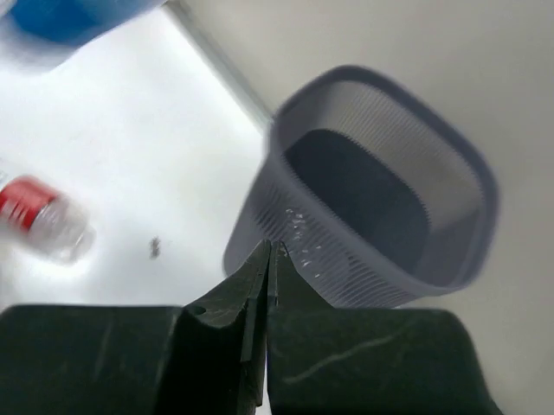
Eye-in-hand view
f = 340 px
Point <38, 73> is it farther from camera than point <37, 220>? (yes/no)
yes

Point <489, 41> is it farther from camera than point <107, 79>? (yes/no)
no

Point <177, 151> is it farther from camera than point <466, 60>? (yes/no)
yes

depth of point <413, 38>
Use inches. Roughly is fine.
18 inches

